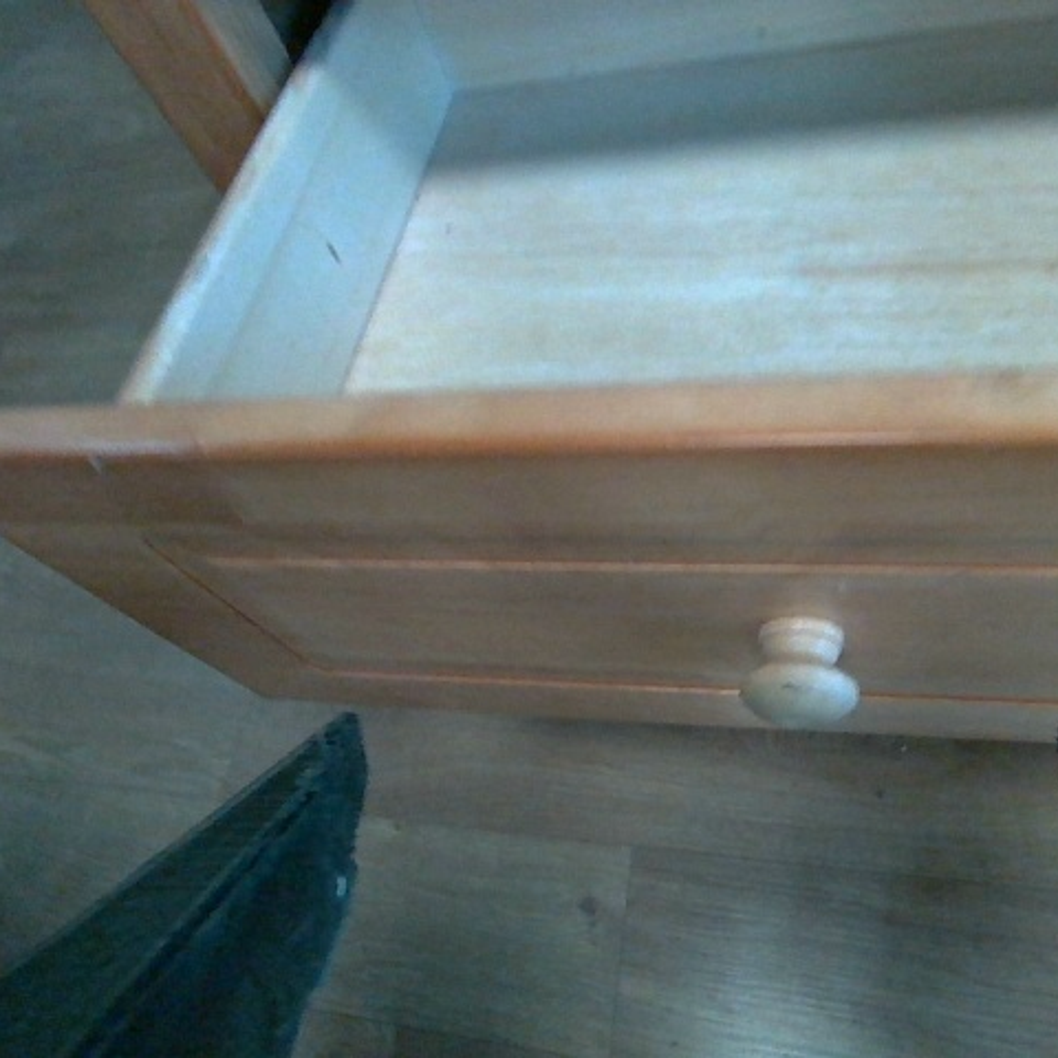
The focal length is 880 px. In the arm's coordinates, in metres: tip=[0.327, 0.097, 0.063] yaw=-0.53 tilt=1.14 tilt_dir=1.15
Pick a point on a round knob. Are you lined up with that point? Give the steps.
Round knob: at (801, 675)
Where the gripper would land if it went straight down: (835, 1050)
Offset right in the picture ≈ 0.010 m (measured parallel to the ground, though from here the point appears left of the landing spot)
Offset up in the picture ≈ 0.040 m
Picture right, in the arm's axes = (cos(yaw), sin(yaw)) = (cos(-0.53), sin(-0.53)) = (0.863, -0.506)
Picture up, in the arm's axes = (-sin(yaw), cos(yaw)) = (0.506, 0.863)
Move = offset right * picture right + offset up * picture up = 0.010 * (0.863, -0.506) + 0.040 * (0.506, 0.863) = (0.029, 0.029) m
Target = tip + move = (0.327, 0.097) + (0.029, 0.029) = (0.356, 0.126) m
Distance to move = sqrt(0.029^2 + 0.029^2) = 0.041 m
Lined up (within 0.02 m)? 0.041 >= 0.02, so no
